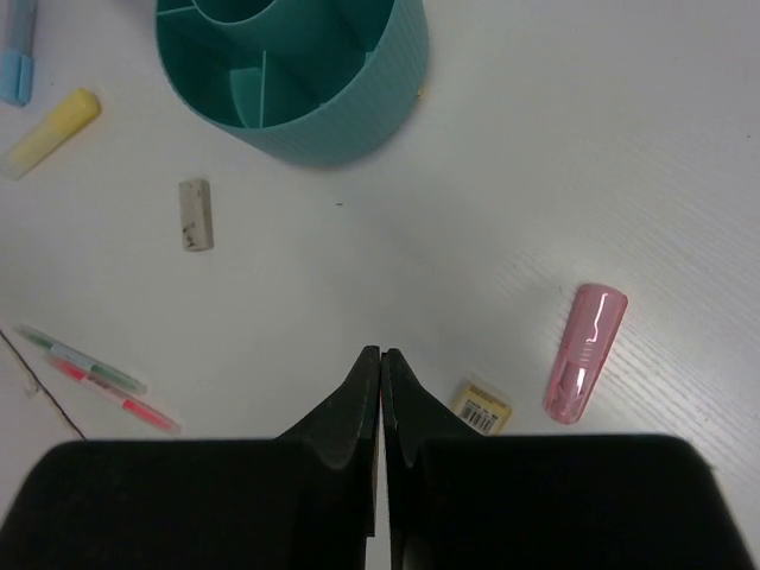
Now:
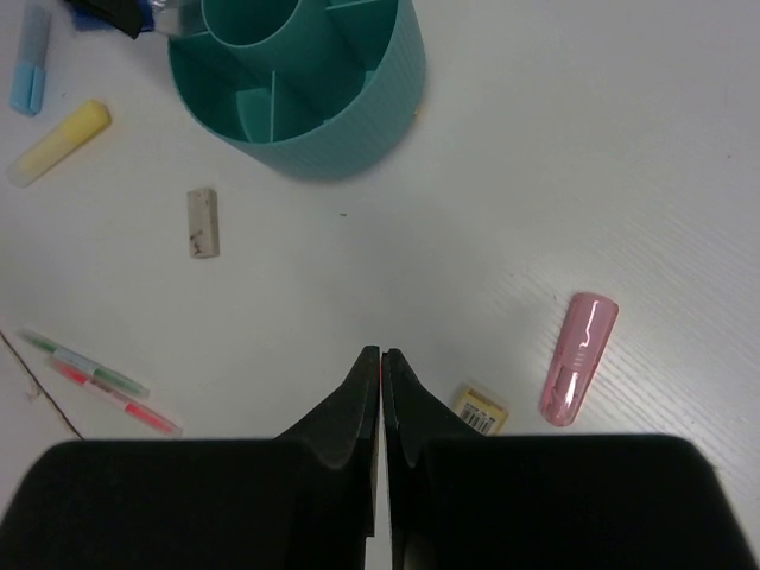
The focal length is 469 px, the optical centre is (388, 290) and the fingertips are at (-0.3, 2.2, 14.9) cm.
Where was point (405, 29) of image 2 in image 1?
[405, 6]
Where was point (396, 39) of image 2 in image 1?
[394, 18]
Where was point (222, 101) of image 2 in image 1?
[215, 82]
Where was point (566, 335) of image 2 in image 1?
[573, 329]
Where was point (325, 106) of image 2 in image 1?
[321, 88]
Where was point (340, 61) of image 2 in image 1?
[336, 40]
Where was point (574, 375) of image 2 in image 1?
[580, 371]
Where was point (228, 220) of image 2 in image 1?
[222, 211]
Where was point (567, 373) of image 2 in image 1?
[573, 369]
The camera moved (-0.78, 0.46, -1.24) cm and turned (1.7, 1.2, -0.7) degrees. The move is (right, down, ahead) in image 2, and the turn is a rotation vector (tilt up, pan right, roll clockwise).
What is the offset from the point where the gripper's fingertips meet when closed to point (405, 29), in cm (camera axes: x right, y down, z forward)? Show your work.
Same point in image 1: (405, 6)
Lens distortion: small
Without the rotation = (405, 6) rotated by (-1.7, -1.2, 0.7) degrees = (398, 25)
Parallax in x = 398 − 405 = -7 px, too small to triangulate
Estimated depth ≈ 24.3 cm
Right of the camera ≈ 0.9 cm
Down from the camera ≈ -13.7 cm
From the fingertips = (right, down, depth) − fingertips = (0.9, -13.7, 24.3) − (-0.3, 2.2, 14.9) = (1.2, -15.9, 9.4) cm
Between the fingers? no
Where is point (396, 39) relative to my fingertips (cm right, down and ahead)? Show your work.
Same point in image 1: (394, 18)
Lens distortion: small
Without the rotation = (394, 18) rotated by (-1.7, -1.2, 0.7) degrees = (387, 36)
Parallax in x = 387 − 396 = -9 px, too small to triangulate
Estimated depth ≈ 23.9 cm
Right of the camera = (x − centre x) × depth / focal length = (396 − 388) × 23.9 / 469 = 0.4 cm
Down from the camera = (y − centre y) × depth / focal length = (39 − 290) × 23.9 / 469 = -12.8 cm
From the fingertips = (right, down, depth) − fingertips = (0.4, -12.8, 23.9) − (-0.3, 2.2, 14.9) = (0.7, -15.0, 9.0) cm
Between the fingers? no
